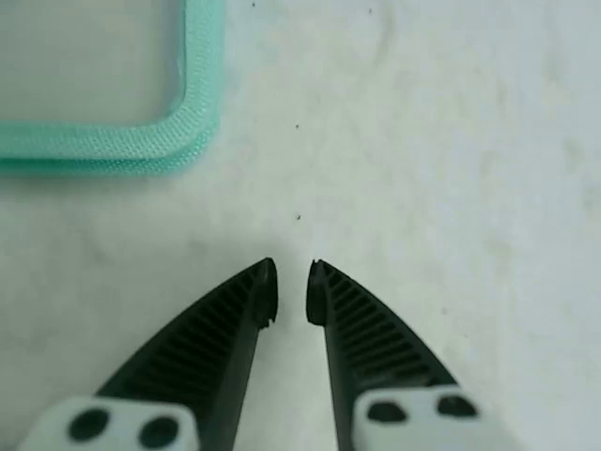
**Question:** nearer the camera? point <462, 404> or point <204, 79>
**Answer:** Should be point <462, 404>.

**Question:** the depth at point <595, 204>?
**Answer:** 20.6 cm, roughly.

**Question:** Point <368, 205> is it farther from camera than point <49, 355>? (Y/N)
**Answer:** Y.

**Question:** What depth would a depth sensor at the camera report for point <38, 318>?
**Answer:** That's 15.8 cm.

**Question:** Does point <132, 213> lie beyond 8.5 cm of the camera? (Y/N)
**Answer:** Y.

**Question:** How far does point <38, 318> sit from point <204, 79>?
**Answer:** 10.9 cm or so.

**Question:** Can you measure point <595, 204> to point <368, 205>?
**Answer:** About 11.5 cm.

**Question:** What's the distance between point <49, 355> and point <462, 404>?
**Answer:** Close to 14.5 cm.

